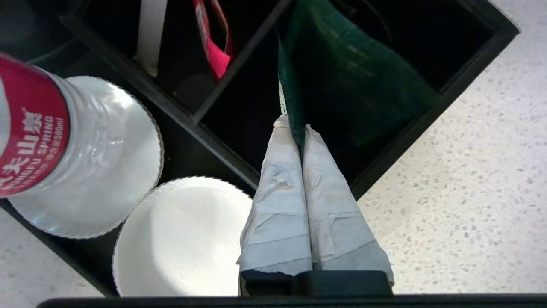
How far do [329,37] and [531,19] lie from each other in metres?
0.202

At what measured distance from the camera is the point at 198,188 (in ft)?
0.602

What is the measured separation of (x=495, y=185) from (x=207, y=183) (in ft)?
0.697

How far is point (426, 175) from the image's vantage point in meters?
0.204

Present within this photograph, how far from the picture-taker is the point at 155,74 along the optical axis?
7.36 inches

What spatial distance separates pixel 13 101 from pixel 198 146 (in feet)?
0.333

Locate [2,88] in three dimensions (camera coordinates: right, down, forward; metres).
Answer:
(-0.097, -0.024, 0.097)

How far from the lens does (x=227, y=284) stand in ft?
0.619

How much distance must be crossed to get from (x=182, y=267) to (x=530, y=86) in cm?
29.2

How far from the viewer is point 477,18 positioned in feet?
0.407

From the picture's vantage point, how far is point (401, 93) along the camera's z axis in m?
0.125

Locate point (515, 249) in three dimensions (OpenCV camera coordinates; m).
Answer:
(0.181, 0.070, 0.204)

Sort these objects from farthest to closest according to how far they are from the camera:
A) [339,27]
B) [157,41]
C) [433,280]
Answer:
1. [433,280]
2. [157,41]
3. [339,27]

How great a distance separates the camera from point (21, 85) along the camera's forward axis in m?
0.107

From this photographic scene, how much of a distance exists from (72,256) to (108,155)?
75 millimetres

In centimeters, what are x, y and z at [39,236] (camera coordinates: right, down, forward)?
(-15.3, 5.3, 17.7)

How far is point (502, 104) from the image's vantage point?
0.207 metres

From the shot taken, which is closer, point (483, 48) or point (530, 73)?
point (483, 48)

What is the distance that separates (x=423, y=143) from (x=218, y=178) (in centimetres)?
15.3

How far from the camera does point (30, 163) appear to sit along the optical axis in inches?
4.48

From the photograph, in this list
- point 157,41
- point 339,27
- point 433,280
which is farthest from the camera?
point 433,280

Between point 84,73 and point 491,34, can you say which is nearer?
point 491,34

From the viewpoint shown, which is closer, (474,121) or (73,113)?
(73,113)
